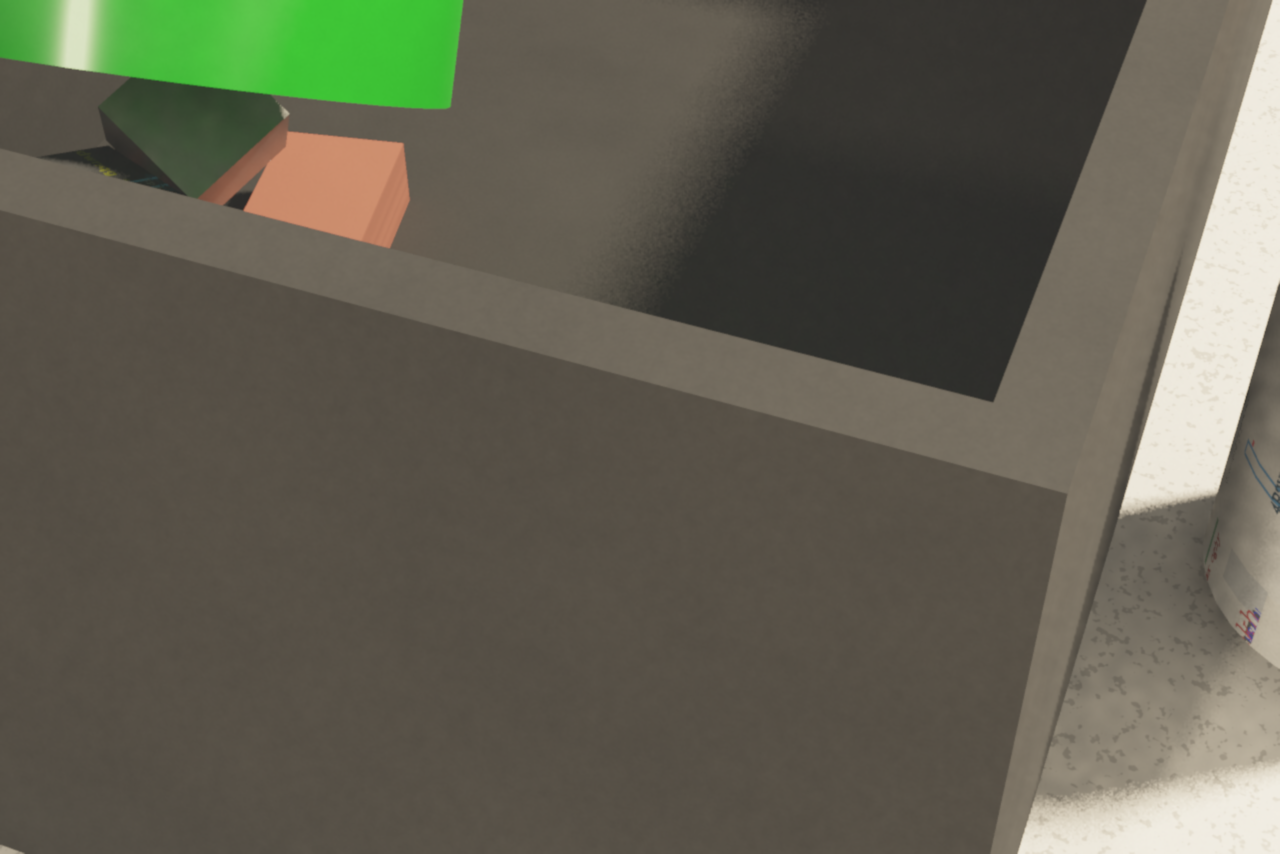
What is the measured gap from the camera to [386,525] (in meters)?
0.264

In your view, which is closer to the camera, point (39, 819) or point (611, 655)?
point (611, 655)

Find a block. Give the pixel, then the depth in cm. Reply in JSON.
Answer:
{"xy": [195, 134], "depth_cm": 45.2}

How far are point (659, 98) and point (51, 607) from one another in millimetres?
287

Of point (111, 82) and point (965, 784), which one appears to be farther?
point (111, 82)

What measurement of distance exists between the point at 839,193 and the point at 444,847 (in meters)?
0.256

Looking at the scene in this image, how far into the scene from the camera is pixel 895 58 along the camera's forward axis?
566mm

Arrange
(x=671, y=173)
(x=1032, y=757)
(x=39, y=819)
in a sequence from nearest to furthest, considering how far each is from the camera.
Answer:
(x=1032, y=757) → (x=39, y=819) → (x=671, y=173)

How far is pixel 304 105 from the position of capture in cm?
55.1

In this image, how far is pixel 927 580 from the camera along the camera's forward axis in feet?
0.758

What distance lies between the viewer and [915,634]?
23.8 cm

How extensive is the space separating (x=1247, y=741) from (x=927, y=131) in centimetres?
20.9

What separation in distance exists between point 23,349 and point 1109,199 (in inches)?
5.77

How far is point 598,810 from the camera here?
0.957ft

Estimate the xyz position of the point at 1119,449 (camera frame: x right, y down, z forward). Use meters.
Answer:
(0.081, 0.004, 0.332)

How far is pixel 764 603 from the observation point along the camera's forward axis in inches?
9.65

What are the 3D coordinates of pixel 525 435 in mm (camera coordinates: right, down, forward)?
(-14, 1, 241)

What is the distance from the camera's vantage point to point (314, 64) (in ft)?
1.165
